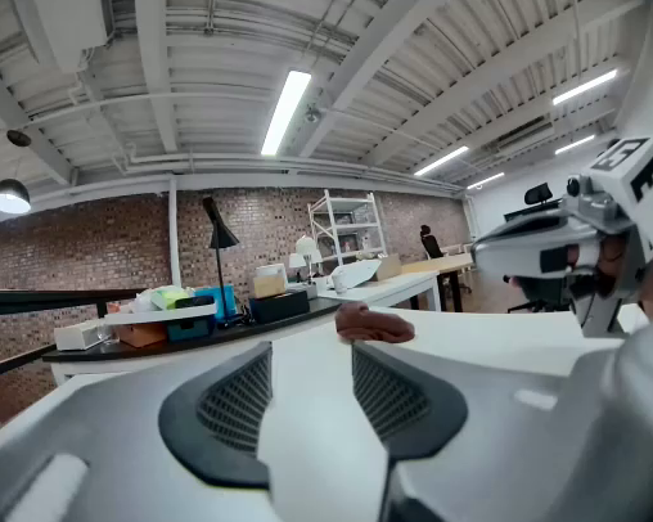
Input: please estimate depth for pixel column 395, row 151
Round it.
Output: Depth: 3.2 m.
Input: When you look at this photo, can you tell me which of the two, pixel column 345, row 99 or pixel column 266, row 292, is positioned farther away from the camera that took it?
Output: Pixel column 345, row 99 is more distant.
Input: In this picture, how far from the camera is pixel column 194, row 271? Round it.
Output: 2.3 m, roughly.
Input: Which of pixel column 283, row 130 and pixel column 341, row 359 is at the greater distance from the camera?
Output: Pixel column 283, row 130 is the farther one.
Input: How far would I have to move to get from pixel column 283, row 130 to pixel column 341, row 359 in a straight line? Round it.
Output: That's roughly 2.2 m.
